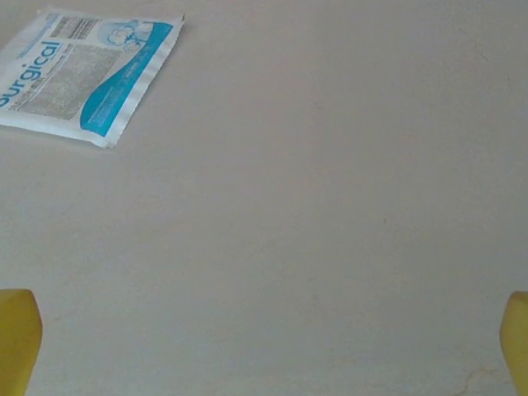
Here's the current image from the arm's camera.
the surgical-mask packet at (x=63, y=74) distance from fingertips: 21 centimeters.
